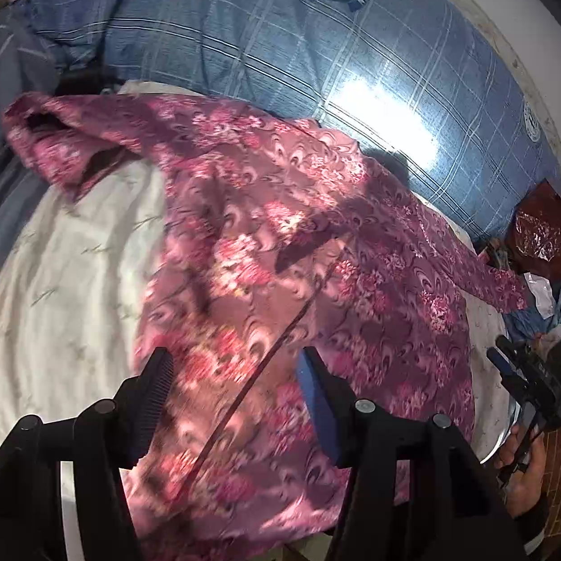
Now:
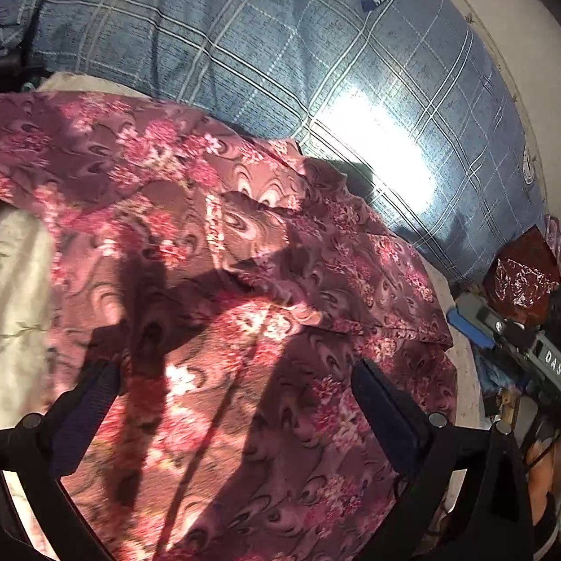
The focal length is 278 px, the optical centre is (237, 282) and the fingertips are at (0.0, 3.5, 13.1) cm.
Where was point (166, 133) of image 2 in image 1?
[224, 117]
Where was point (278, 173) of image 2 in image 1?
[302, 138]
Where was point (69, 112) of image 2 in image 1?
[154, 106]
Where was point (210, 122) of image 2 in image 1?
[251, 109]
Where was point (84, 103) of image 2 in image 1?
[163, 101]
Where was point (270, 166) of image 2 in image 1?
[296, 134]
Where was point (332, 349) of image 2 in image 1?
[348, 244]
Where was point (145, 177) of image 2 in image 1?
[215, 142]
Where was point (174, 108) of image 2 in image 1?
[226, 101]
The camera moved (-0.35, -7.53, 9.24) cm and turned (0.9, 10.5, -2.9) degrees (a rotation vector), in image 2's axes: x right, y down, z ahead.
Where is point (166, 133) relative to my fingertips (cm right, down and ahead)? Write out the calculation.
In image 1: (224, 117)
Lens distortion: too large to triangulate
Depth ≈ 17.6 cm
Right of the camera ≈ -5.2 cm
Down from the camera ≈ -10.8 cm
From the fingertips = (right, down, depth) − fingertips = (-5.2, -10.8, 17.6) − (0.0, 3.5, 13.1) = (-5.2, -14.3, 4.5) cm
Between the fingers? no
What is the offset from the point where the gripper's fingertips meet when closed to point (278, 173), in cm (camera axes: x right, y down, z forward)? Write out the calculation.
In image 1: (302, 138)
Lens distortion: too large to triangulate
Depth ≈ 22.7 cm
Right of the camera ≈ 3.6 cm
Down from the camera ≈ -9.6 cm
From the fingertips = (right, down, depth) − fingertips = (3.6, -9.6, 22.7) − (0.0, 3.5, 13.1) = (3.6, -13.1, 9.6) cm
Between the fingers? no
